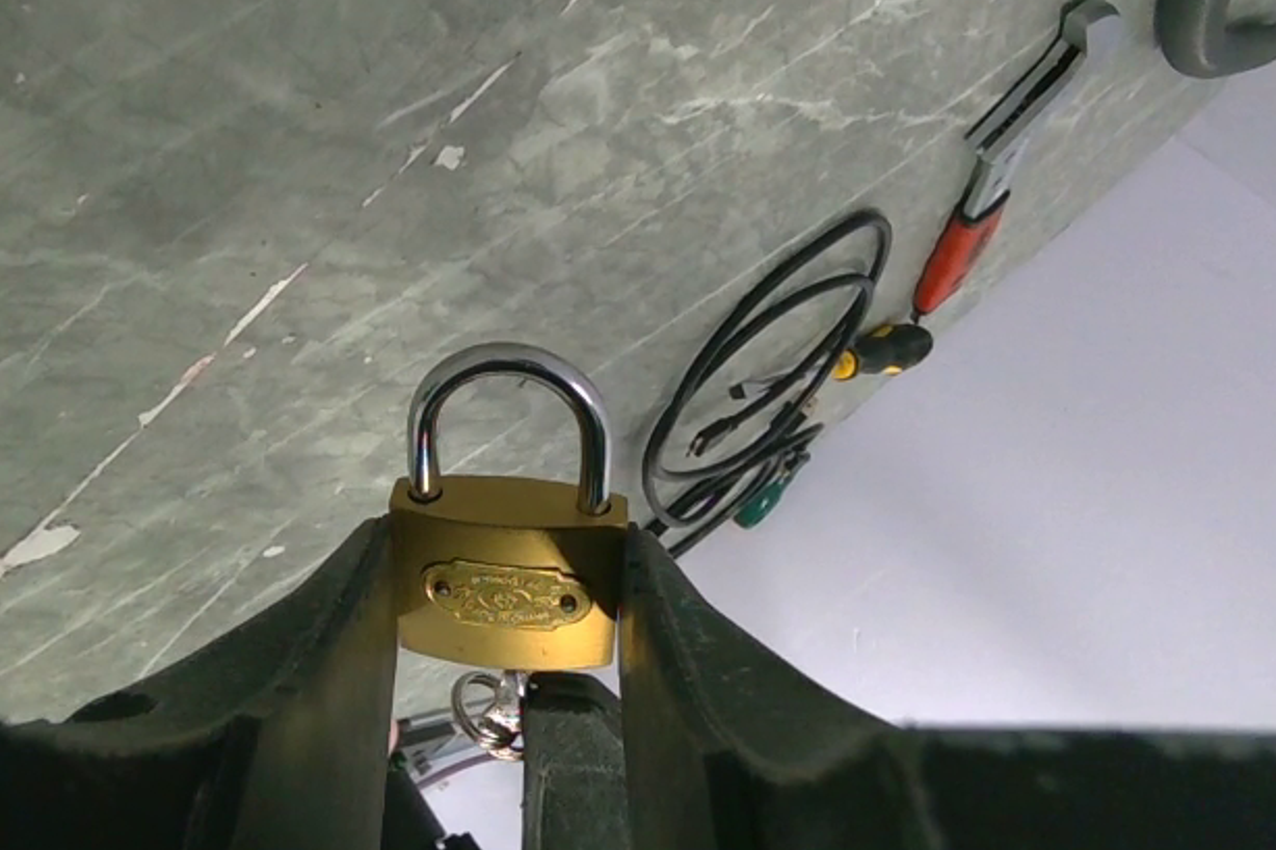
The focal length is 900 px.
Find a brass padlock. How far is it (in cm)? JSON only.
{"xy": [503, 541], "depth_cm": 13.6}
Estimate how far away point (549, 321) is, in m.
0.272
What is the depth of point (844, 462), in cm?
77.3
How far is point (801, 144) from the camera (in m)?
0.287
